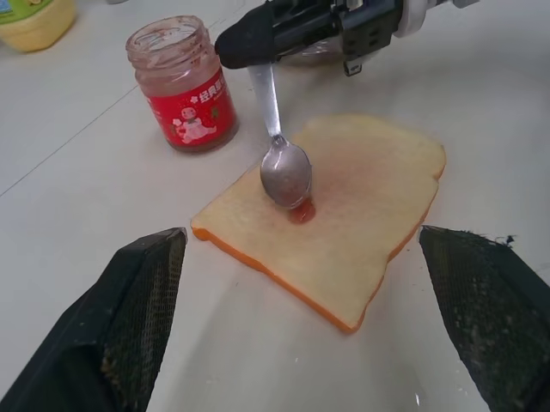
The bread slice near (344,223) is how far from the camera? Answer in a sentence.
I'd estimate 18.7 cm.
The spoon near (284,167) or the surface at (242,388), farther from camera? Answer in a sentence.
The more distant is the spoon near (284,167).
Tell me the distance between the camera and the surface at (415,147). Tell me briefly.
About 21.2 cm.
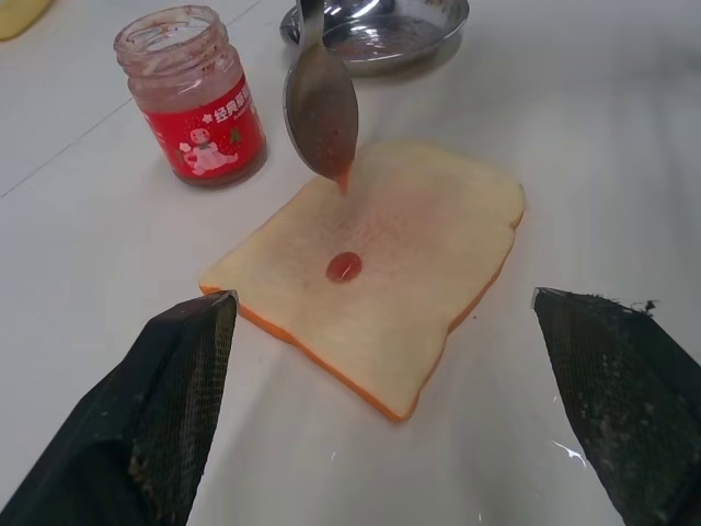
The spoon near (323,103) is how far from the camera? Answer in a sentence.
I'd estimate 15.6 cm.
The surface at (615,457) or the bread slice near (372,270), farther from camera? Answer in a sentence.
The more distant is the bread slice near (372,270).
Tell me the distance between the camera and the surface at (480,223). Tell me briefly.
About 20.7 cm.
